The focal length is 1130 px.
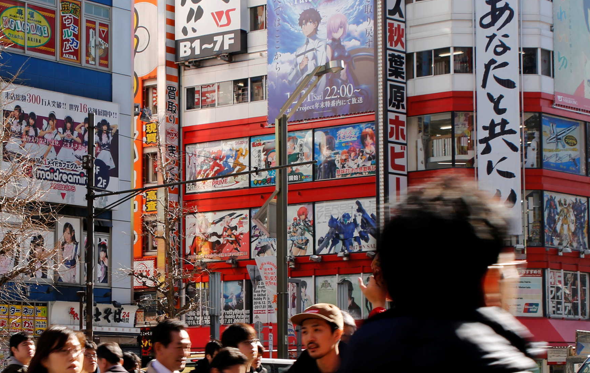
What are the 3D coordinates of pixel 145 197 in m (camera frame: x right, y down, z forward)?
(-6.15, 0.44, 46.27)

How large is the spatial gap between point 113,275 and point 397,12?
50.7ft

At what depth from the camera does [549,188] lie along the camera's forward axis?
43632 millimetres

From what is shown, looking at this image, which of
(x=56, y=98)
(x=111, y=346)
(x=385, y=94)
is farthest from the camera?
(x=385, y=94)

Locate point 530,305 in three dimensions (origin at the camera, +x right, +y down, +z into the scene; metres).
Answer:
(8.63, 4.36, 42.43)

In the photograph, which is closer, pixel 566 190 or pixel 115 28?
pixel 115 28

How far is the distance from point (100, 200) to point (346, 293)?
1221 centimetres

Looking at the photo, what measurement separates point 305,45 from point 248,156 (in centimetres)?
530

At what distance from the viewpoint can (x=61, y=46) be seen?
1365 inches

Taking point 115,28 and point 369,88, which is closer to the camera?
point 115,28

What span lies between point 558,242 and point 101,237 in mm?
17848

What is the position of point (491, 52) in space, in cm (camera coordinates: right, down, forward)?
(720, -493, 4265)

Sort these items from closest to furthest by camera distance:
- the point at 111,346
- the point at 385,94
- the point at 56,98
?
the point at 111,346 < the point at 56,98 < the point at 385,94

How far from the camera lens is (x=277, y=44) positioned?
4562cm

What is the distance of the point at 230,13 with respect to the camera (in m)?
47.1

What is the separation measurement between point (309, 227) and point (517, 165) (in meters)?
8.29

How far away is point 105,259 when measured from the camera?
116 feet

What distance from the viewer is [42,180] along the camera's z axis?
33.2 metres

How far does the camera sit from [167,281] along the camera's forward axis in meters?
37.4

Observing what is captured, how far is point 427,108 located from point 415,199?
4157 cm

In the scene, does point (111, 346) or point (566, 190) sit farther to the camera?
point (566, 190)

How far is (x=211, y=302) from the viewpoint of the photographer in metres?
46.4

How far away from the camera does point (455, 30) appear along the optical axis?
141ft
